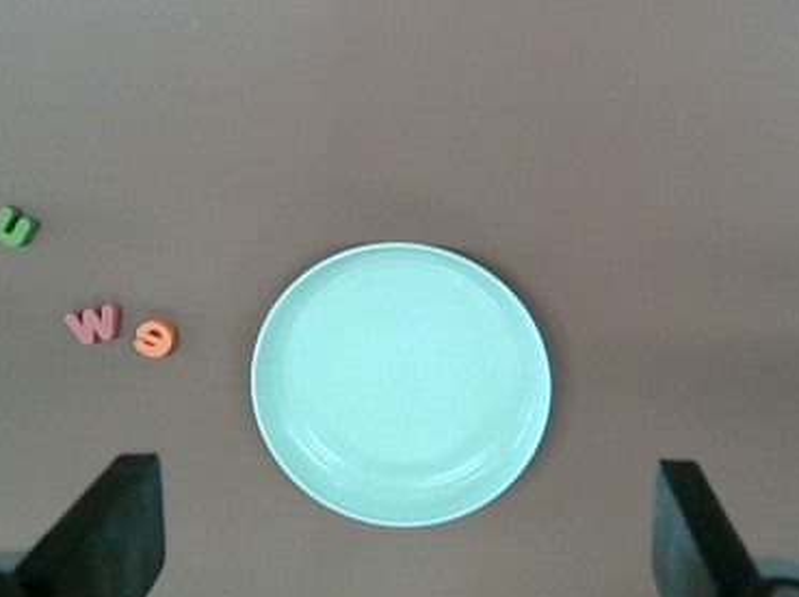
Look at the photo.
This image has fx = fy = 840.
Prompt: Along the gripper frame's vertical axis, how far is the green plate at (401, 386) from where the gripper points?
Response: Down: 131 mm.

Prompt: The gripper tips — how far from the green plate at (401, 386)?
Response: 417 mm.

